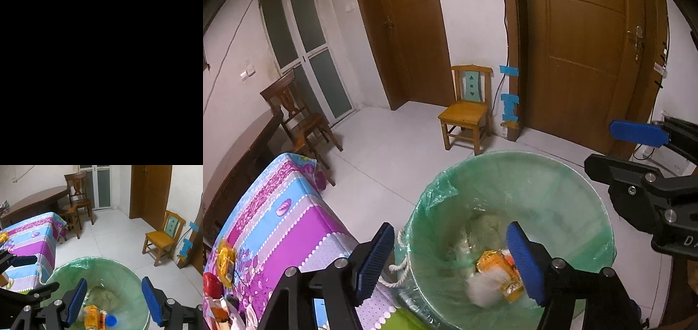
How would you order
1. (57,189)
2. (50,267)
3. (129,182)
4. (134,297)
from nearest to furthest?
(134,297), (50,267), (57,189), (129,182)

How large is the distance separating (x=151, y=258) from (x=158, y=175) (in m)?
1.15

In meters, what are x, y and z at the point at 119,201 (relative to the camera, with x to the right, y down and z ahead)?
(0.374, -1.004, 2.294)

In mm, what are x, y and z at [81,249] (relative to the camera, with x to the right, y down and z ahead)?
(-248, 30, 1413)

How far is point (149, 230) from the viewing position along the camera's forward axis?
1631 mm

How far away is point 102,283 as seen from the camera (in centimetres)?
32.1

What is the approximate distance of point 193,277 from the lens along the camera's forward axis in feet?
2.88

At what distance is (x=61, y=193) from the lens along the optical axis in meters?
1.16

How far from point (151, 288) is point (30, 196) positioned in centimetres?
226.2

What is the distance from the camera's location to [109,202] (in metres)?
2.39

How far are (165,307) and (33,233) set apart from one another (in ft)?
1.72

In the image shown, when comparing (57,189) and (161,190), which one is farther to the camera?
(57,189)

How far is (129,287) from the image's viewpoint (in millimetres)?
263

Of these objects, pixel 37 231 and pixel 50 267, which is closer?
pixel 50 267

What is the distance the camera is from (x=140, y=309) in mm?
209

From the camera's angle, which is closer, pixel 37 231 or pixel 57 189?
pixel 37 231

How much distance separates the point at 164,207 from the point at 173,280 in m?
0.82

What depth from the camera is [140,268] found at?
109.5 cm

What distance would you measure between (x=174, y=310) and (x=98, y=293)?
29.2 centimetres

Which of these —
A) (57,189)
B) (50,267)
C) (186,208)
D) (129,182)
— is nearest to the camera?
(50,267)

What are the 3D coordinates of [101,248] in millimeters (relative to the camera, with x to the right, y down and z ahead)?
(4, 17, 1397)

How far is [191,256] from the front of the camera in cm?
91.6

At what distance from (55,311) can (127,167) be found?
213.0 cm
